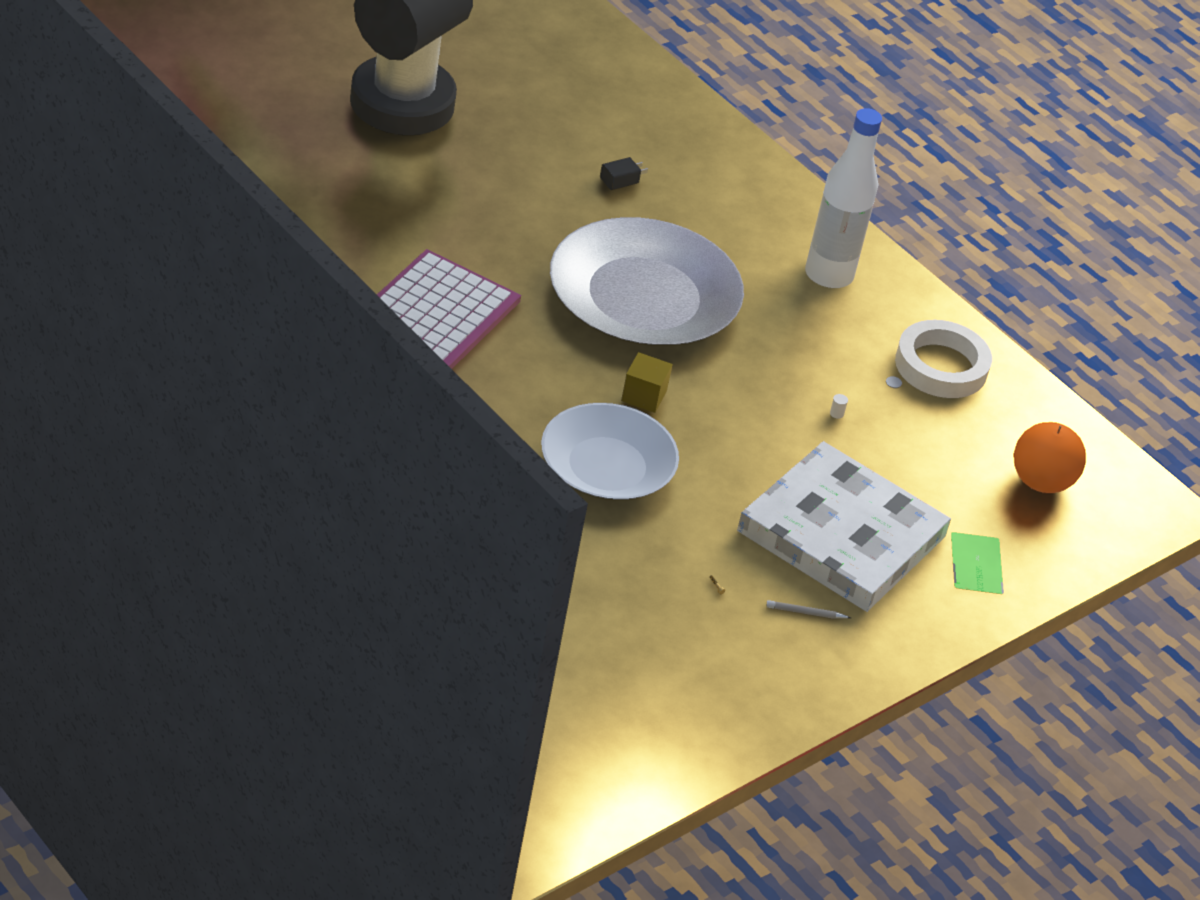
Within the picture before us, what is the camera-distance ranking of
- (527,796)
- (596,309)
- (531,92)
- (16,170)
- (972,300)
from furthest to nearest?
(972,300) > (531,92) > (596,309) > (16,170) > (527,796)

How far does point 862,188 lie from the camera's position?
10.911ft

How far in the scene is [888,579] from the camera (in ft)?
9.96

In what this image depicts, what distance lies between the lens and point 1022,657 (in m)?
3.99

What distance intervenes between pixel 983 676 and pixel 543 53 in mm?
1048

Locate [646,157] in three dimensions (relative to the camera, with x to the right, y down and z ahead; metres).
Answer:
(0.057, -0.360, 3.557)

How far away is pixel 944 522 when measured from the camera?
310.8cm

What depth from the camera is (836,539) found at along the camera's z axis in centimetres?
306.5

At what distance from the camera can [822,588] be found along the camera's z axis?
305.0 cm

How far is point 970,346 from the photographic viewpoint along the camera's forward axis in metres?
3.35

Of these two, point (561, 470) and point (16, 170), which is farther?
point (561, 470)

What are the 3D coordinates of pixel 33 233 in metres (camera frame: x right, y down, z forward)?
(-0.572, -0.219, 2.915)

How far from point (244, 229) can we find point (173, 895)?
99.7cm

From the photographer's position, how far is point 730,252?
344.3cm

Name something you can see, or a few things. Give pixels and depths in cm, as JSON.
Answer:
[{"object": "charger", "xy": [621, 173], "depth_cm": 348.9}, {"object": "bottle", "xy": [846, 207], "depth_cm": 334.0}]

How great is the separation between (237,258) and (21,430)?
2.087ft

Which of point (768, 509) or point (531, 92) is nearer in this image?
point (768, 509)

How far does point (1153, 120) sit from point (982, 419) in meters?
1.86
